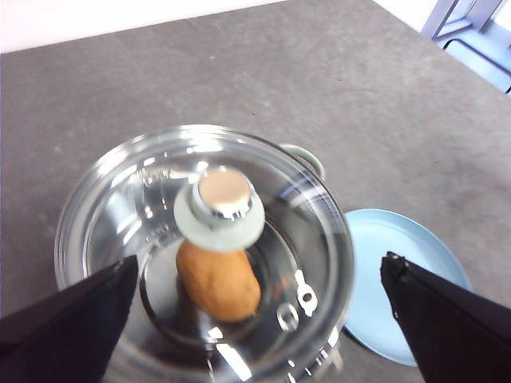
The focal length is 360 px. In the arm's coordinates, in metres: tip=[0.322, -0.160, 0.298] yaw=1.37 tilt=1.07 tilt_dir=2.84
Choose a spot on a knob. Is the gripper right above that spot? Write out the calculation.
Knob: pixel (219, 208)
Spot straight below the gripper: (222, 375)
Gap right in the image: about -0.014 m
Gap up in the image: about 0.093 m
Image right, in the arm's axes = (cos(yaw), sin(yaw)) = (cos(1.37), sin(1.37)) = (0.199, 0.980)
Image up, in the arm's axes = (-sin(yaw), cos(yaw)) = (-0.980, 0.199)
Move = gap right * image right + gap up * image up = -0.014 * (0.199, 0.980) + 0.093 * (-0.980, 0.199) = (-0.094, 0.005) m
Target = tip + move = (0.322, -0.160) + (-0.094, 0.005) = (0.228, -0.155) m
Length of the move = sqrt((-0.094)^2 + 0.005^2) = 0.094 m
Lined up (within 0.02 m)? 0.094 >= 0.02, so no
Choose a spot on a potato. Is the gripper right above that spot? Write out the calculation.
Potato: pixel (218, 282)
Spot straight below the gripper: (222, 375)
Gap right in the image: about -0.007 m
Gap up in the image: about 0.080 m
Image right, in the arm's axes = (cos(yaw), sin(yaw)) = (cos(1.37), sin(1.37)) = (0.199, 0.980)
Image up, in the arm's axes = (-sin(yaw), cos(yaw)) = (-0.980, 0.199)
Move = gap right * image right + gap up * image up = -0.007 * (0.199, 0.980) + 0.080 * (-0.980, 0.199) = (-0.080, 0.009) m
Target = tip + move = (0.322, -0.160) + (-0.080, 0.009) = (0.242, -0.151) m
Length of the move = sqrt((-0.080)^2 + 0.009^2) = 0.081 m
Lined up (within 0.02 m)? 0.081 >= 0.02, so no
